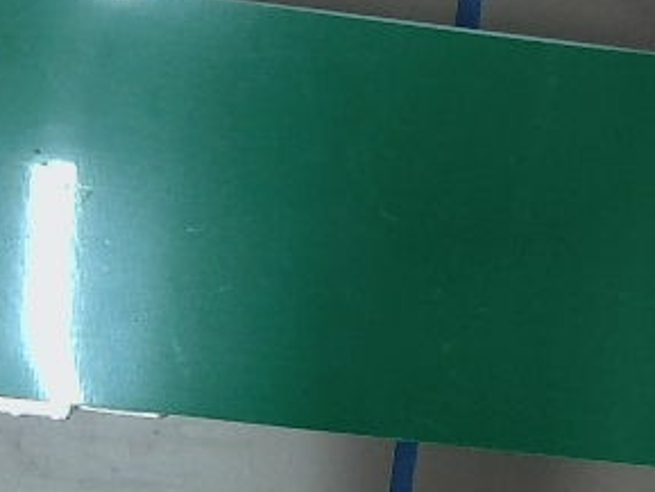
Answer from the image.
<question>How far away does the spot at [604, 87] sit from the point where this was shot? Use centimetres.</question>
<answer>Estimated at 37.1cm.</answer>
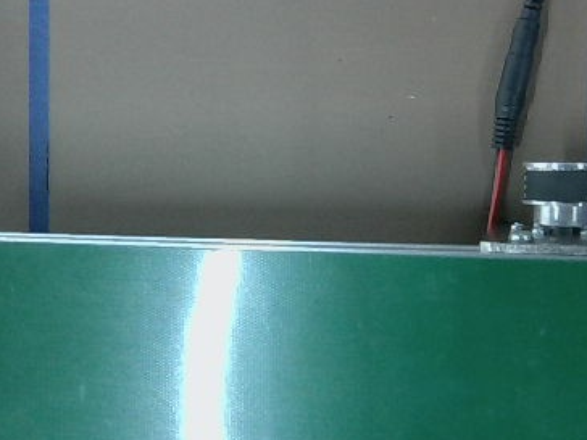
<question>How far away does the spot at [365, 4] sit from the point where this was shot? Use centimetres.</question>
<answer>Estimated at 29.5cm.</answer>
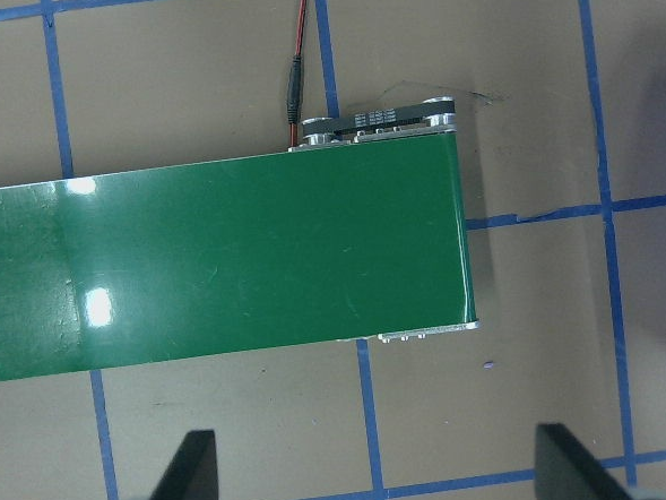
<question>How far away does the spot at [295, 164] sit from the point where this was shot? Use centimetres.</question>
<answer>Estimated at 40.6cm.</answer>
